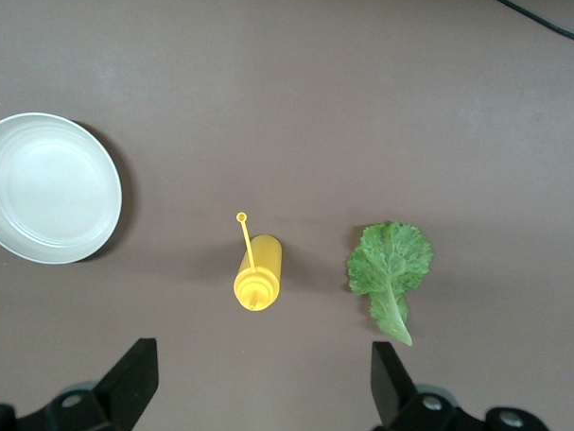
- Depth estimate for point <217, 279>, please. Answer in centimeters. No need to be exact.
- 53 centimeters
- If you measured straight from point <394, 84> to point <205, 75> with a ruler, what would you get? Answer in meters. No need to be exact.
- 0.24 meters
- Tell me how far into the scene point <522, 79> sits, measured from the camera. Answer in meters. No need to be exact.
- 0.47 meters
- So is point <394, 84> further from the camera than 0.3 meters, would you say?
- Yep
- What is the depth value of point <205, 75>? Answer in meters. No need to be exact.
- 0.47 meters
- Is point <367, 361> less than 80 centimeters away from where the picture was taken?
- Yep
